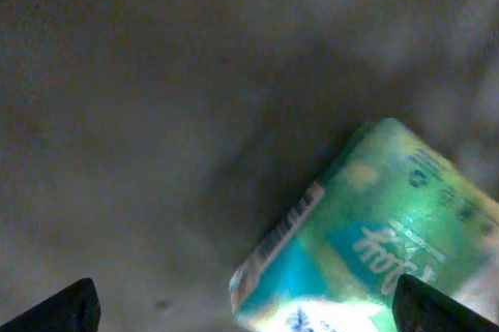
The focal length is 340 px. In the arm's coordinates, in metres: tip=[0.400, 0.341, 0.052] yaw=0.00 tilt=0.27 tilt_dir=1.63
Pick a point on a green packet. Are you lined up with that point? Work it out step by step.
Green packet: pixel (390, 217)
Going straight down, the gripper lands at: (246, 287)
Offset right in the image ≈ 0.039 m
Offset up in the image ≈ 0.023 m
Image right, in the arm's axes = (cos(yaw), sin(yaw)) = (cos(0.00), sin(0.00)) = (1.000, 0.000)
Image up, in the arm's axes = (-sin(yaw), cos(yaw)) = (0.000, 1.000)
Move = offset right × image right + offset up × image up = 0.039 × (1.000, 0.000) + 0.023 × (0.000, 1.000) = (0.039, 0.023) m
Goal = tip + move = (0.400, 0.341) + (0.039, 0.023) = (0.439, 0.364) m
Distance to move = √(0.039² + 0.023²) = 0.045 m
Lined up (within 0.02 m)? 0.045 ≥ 0.02, so no
